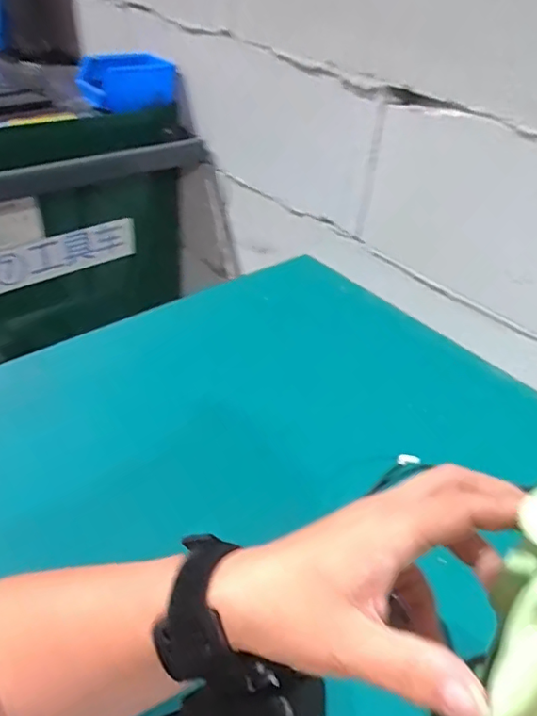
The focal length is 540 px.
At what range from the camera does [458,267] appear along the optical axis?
65.4 cm

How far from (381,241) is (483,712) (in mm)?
616

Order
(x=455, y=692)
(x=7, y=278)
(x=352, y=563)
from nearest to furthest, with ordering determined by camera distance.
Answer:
(x=455, y=692) → (x=352, y=563) → (x=7, y=278)

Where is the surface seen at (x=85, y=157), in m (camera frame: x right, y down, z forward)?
(-0.271, -0.296, 0.803)

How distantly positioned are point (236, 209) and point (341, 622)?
79.4cm

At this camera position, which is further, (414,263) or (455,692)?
(414,263)

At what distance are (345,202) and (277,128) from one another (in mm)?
165

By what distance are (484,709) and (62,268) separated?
90.8 cm

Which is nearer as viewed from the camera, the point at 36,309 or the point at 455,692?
the point at 455,692

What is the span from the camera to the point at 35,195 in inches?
31.86

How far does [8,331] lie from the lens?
1.30 metres

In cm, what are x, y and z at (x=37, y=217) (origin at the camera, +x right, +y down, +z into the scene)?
(-36.3, -22.1, 85.1)

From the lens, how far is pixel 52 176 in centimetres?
79.2

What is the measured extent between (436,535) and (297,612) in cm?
6.4

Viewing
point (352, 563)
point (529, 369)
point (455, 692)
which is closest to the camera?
point (455, 692)

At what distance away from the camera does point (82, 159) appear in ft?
2.64

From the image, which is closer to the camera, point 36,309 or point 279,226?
point 279,226

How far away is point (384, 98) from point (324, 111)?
10.2 centimetres

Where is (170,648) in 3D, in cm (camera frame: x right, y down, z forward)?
(-4.3, 12.6, 23.5)

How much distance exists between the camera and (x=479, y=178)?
588mm

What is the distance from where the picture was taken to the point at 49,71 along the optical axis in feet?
3.59

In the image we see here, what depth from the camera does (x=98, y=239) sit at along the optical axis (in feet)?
3.10

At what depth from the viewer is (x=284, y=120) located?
0.79 meters
